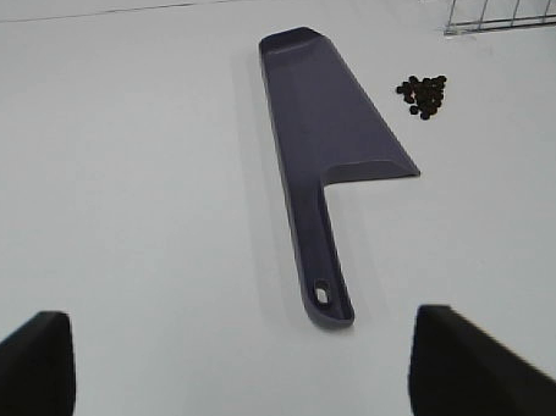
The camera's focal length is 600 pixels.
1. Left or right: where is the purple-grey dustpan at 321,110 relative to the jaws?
Right
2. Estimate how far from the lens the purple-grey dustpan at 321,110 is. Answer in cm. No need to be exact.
55 centimetres
